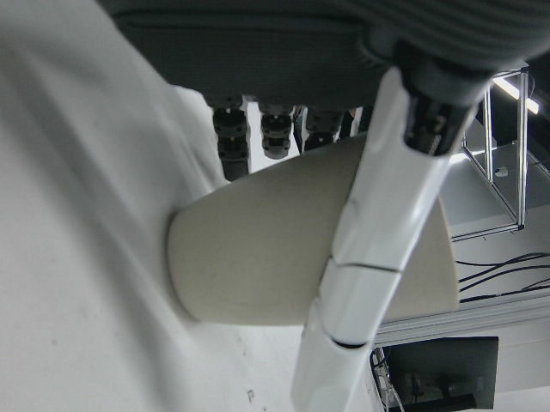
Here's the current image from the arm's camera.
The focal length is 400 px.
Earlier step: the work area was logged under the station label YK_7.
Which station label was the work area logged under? The work area was logged under station label YK_7.
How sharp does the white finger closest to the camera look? It looks soft and somewhat blurry rather than crisp.
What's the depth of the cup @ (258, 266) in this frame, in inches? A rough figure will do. Approximately 6 inches.
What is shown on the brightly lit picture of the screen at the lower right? The screen at the lower right is not brightly lit; it looks dark, with no picture showing.
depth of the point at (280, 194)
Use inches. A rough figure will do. About 6 inches.
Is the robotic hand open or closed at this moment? The hand looks open, with its fingers extended around the object rather than curled into a fist.
